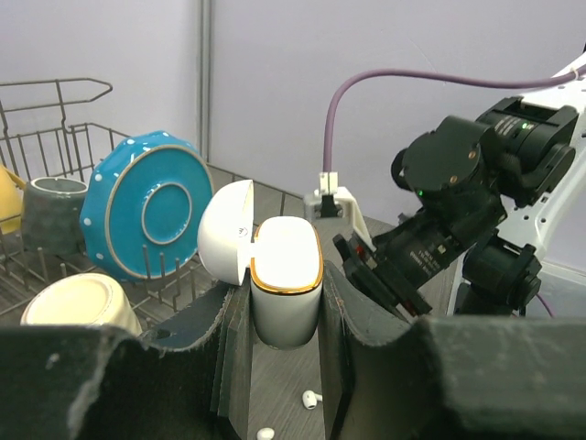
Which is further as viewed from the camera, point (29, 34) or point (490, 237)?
point (29, 34)

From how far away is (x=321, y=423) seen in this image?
1.232ft

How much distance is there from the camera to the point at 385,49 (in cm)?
73.1

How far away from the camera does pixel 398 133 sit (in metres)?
0.77

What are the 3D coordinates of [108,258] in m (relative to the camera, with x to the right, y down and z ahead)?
(-0.205, 0.040, 0.395)

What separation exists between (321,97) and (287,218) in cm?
75.5

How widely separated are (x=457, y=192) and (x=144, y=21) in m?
0.77

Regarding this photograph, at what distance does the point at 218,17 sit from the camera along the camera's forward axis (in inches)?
34.80

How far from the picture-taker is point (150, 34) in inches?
30.52

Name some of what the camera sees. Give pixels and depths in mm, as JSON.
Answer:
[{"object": "case", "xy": [286, 266], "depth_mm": 111}]

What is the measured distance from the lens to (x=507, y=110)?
0.34 meters

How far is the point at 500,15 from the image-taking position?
62.7 centimetres

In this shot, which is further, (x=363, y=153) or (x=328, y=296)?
(x=363, y=153)

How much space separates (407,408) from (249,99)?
0.95m

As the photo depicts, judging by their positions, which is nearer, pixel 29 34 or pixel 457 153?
pixel 457 153

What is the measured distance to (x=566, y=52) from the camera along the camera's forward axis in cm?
60.4

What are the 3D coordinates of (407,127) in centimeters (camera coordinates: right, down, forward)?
(24.2, -19.9, 76.0)

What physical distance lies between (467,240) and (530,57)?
51.5 centimetres
